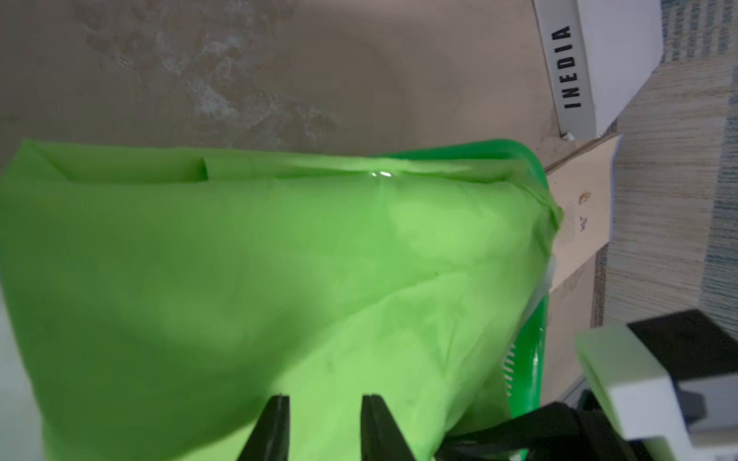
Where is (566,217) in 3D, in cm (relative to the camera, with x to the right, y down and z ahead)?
(25.6, -1.6, 45.6)

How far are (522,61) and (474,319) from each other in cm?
29.8

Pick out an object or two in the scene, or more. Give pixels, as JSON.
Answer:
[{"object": "raincoat", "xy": [231, 273]}]

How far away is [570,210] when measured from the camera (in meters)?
0.460

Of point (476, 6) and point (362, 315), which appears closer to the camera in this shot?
point (362, 315)

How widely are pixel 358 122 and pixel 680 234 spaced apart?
0.534 m

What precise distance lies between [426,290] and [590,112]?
1.205 feet

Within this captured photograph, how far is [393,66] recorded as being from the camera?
0.261 m

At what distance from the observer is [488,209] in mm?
150

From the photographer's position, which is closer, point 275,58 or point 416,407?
point 416,407

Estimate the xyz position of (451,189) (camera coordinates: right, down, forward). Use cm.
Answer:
(3.2, -1.6, 13.5)

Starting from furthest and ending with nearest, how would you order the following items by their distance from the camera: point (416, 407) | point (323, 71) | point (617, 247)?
point (617, 247)
point (323, 71)
point (416, 407)

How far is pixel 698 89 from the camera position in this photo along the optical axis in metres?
0.480

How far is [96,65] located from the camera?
0.491 feet

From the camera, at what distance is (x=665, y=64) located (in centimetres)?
49.6

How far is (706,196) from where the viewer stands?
1.611ft

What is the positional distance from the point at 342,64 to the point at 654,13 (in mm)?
429

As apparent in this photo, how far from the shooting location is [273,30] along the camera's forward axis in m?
0.201
